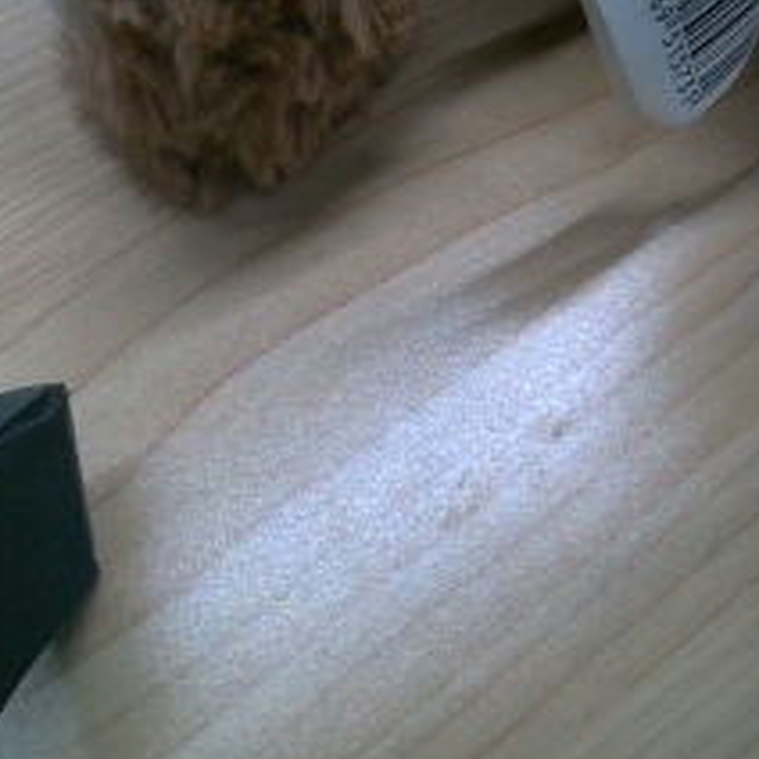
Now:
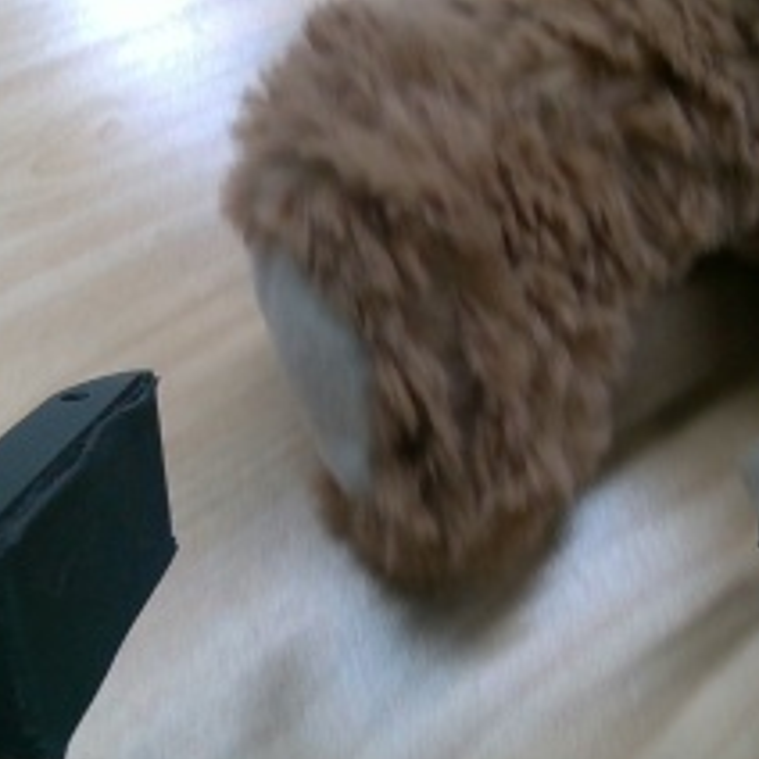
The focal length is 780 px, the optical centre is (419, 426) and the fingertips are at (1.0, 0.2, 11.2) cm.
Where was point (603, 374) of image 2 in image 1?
out of view
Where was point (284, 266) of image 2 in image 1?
out of view
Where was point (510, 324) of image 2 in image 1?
out of view
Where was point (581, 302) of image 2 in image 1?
out of view
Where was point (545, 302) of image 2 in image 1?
out of view
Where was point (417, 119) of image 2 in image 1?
out of view
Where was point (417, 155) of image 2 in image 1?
out of view
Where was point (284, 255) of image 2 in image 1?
out of view
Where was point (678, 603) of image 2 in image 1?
[517, 231]
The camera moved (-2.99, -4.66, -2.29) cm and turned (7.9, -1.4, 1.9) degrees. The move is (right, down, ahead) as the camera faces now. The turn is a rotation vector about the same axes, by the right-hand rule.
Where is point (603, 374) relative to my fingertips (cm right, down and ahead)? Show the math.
Match in image 1: out of view, so can't triangulate
Depth by eye ~ 13.6 cm
Right of the camera = (x - centre x) * depth / focal length = (603 - 419) * 13.6 / 780 = 3.2 cm
Down from the camera = (y - centre y) * depth / focal length = (374 - 426) * 13.6 / 780 = -0.9 cm
From the fingertips = (right, down, depth) - fingertips = (3.2, -0.9, 13.6) - (1.0, 0.2, 11.2) = (2.2, -1.1, 2.4) cm
Between the fingers? no
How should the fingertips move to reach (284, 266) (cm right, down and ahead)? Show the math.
Match in image 1: out of view, so can't triangulate
Depth by eye ~ 12.3 cm
Right of the camera = (x - centre x) * depth / focal length = (284 - 419) * 12.3 / 780 = -2.1 cm
Down from the camera = (y - centre y) * depth / focal length = (266 - 426) * 12.3 / 780 = -2.5 cm
From the fingertips = (right, down, depth) - fingertips = (-2.1, -2.5, 12.3) - (1.0, 0.2, 11.2) = (-3.1, -2.7, 1.1) cm
Between the fingers? no
